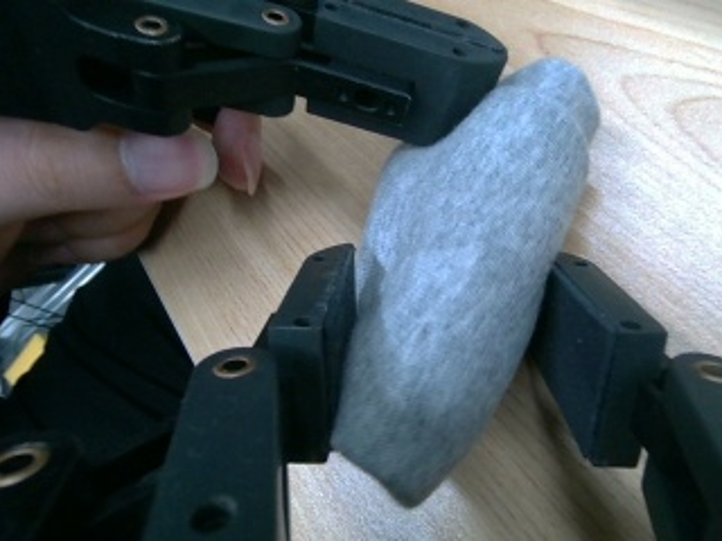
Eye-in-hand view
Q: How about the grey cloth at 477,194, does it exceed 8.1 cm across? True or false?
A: False.
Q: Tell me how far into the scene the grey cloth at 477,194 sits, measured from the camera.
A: 8.0 cm.
